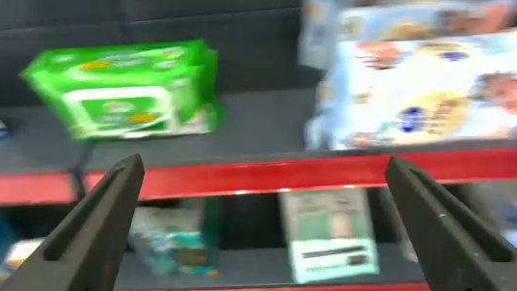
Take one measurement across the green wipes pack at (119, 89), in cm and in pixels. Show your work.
Real size ~ 10.7 cm
Endpoints: (117, 45), (123, 137)
Apparent size = sqrt((123 - 117)**2 + (137 - 45)**2) = 92 px
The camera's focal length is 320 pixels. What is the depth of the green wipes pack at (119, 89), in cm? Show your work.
Distance = focal length * real size / apparent size = 320 * 10.7 / 92 = 37.2 cm
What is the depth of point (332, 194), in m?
0.670
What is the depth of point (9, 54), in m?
0.568
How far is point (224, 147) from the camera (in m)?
0.387
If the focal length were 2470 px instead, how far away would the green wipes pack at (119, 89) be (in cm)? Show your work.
Distance = focal length * real size / apparent size = 2470 * 10.7 / 92 = 287.3 cm
